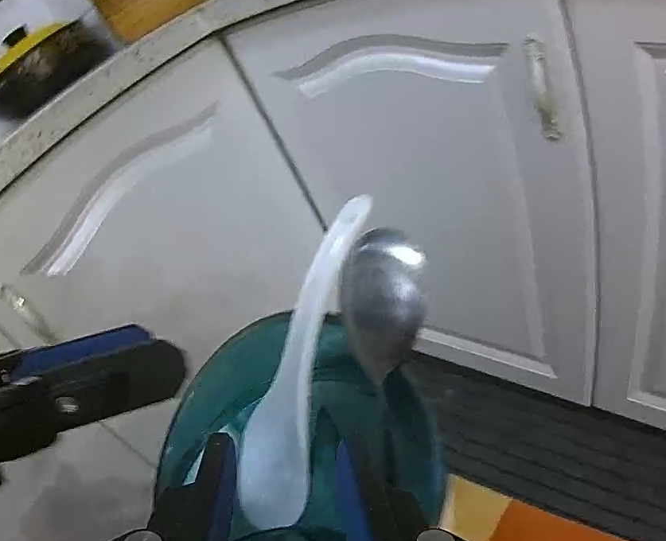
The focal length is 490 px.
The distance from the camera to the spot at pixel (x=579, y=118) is 41.4 cm.
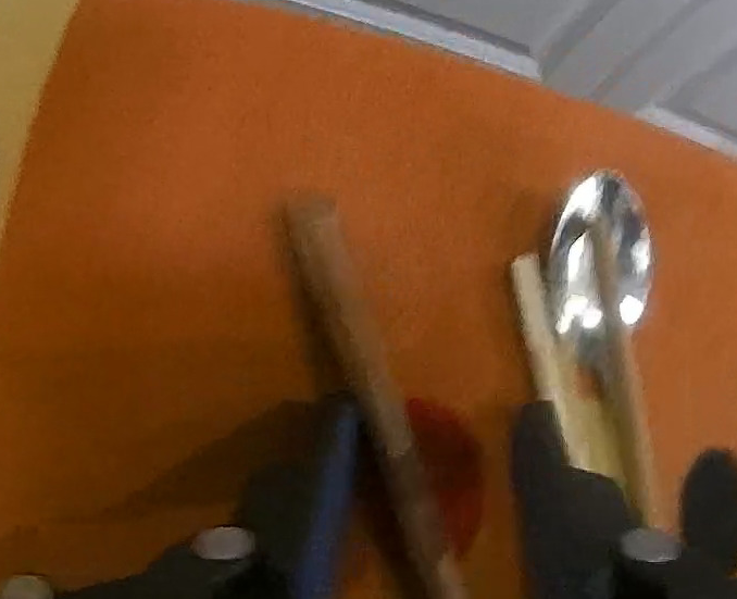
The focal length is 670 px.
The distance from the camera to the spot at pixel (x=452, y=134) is 15.4 cm.
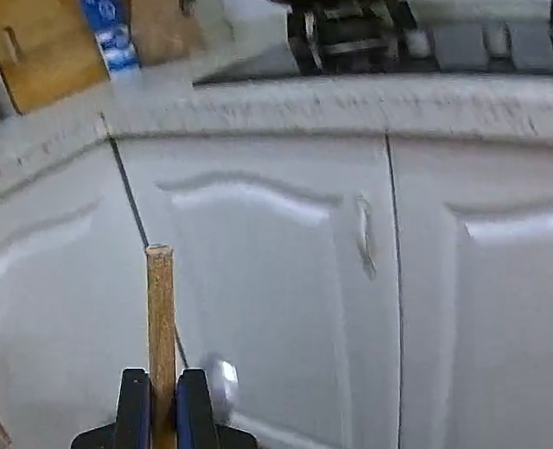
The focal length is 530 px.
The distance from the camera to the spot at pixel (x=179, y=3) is 103.2 cm.
